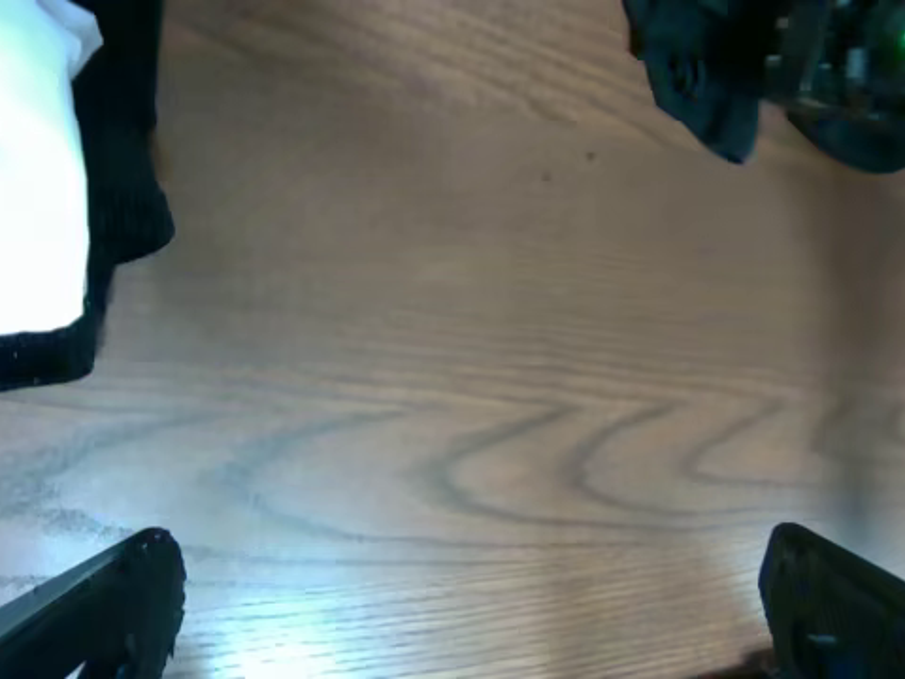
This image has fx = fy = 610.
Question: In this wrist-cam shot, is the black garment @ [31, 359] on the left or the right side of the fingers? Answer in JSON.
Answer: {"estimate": "left"}

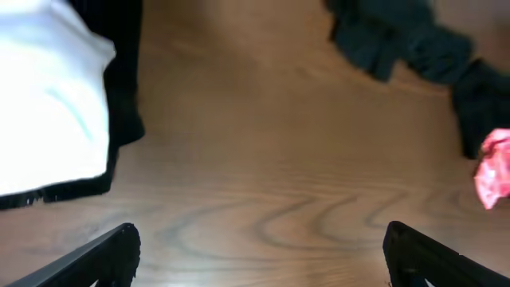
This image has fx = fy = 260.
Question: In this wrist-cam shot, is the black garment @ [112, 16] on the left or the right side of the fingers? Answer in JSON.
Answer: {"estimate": "left"}

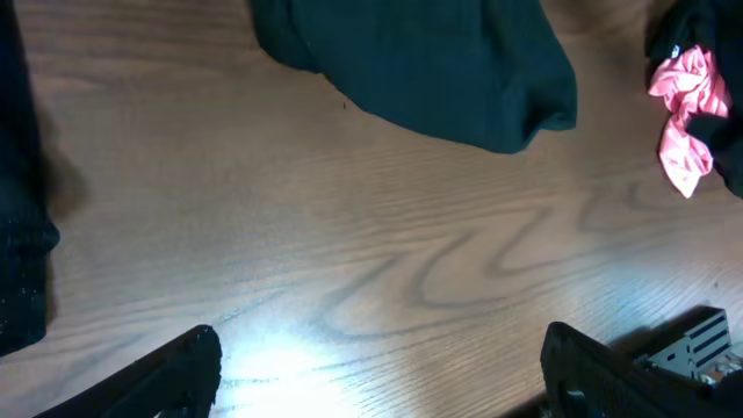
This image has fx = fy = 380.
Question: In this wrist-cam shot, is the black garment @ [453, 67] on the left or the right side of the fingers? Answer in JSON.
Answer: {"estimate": "right"}

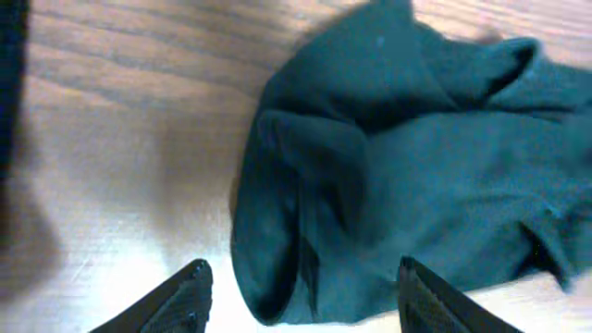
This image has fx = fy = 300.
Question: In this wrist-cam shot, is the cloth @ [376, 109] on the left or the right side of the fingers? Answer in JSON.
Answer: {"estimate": "right"}

